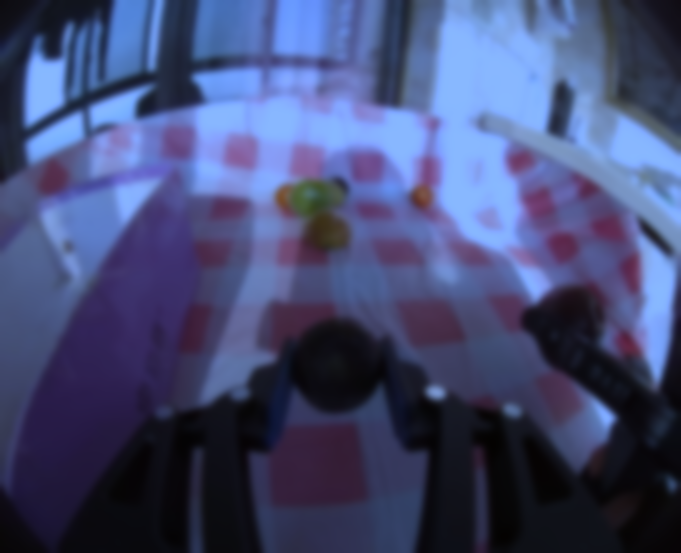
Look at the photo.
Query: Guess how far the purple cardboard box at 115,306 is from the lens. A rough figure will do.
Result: Roughly 9 cm.
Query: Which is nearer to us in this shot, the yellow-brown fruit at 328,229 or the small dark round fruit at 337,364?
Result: The closer one is the small dark round fruit.
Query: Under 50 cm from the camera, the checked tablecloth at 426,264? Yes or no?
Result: yes
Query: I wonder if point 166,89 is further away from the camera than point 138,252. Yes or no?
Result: yes
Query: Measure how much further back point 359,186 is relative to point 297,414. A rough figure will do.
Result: By about 28 cm.
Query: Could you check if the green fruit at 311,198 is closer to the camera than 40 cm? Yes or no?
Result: yes
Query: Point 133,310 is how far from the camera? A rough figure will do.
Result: The camera is 10 cm from point 133,310.
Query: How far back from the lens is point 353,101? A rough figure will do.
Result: 60 cm from the camera.
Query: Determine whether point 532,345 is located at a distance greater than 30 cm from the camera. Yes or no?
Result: no
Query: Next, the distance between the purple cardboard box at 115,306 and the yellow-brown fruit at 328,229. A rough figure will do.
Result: About 24 cm apart.
